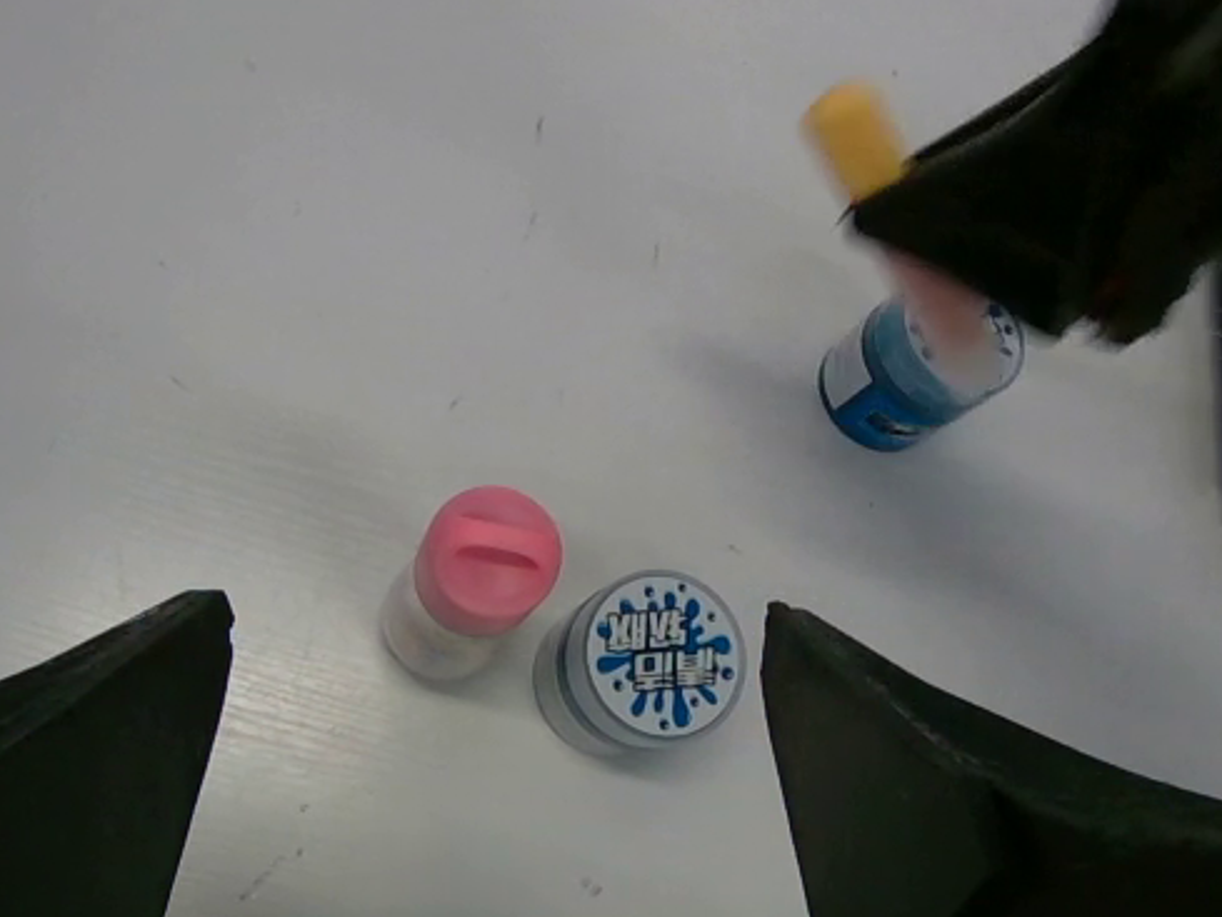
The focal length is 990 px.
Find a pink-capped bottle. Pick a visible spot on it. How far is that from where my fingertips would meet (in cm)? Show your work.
Where the fingertips would meet: at (489, 623), depth ≈ 14.9 cm
Pink-capped bottle: at (488, 560), depth ≈ 28.6 cm
Forward = object depth - fingertip depth = 28.6 - 14.9 = 13.7 cm
Right of the fingertips ≈ -0.6 cm
Down from the fingertips ≈ -0.3 cm
Distance = sqrt(forward^2 + right^2 + down^2) = sqrt(13.7^2 + (-0.6)^2 + (-0.3)^2) = 13.7 cm
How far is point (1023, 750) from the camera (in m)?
0.088
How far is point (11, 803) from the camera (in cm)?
8.9
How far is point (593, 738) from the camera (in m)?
0.368
